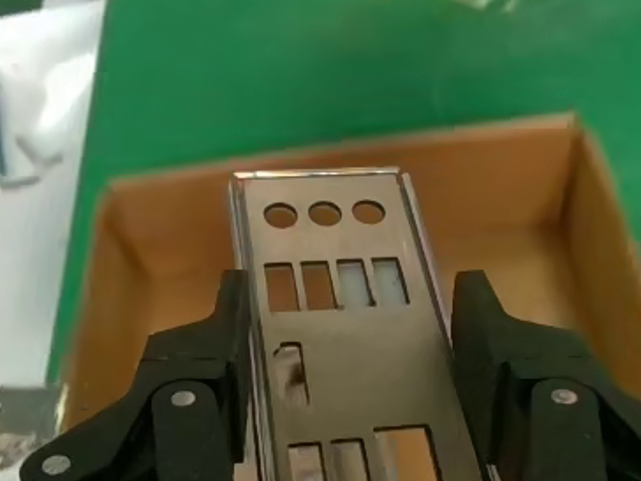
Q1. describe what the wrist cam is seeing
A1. A black two-finger gripper holds a silvery metal plate with round and rectangular cutouts over an open cardboard box on a green surface.

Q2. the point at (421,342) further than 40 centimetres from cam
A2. no

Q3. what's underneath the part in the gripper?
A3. an open cardboard box

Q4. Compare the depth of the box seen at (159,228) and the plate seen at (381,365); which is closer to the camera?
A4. plate

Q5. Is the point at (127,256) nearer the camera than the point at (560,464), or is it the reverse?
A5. point at (560,464)

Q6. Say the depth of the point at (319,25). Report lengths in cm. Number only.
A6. 40.4

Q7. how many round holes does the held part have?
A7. It has three round holes.

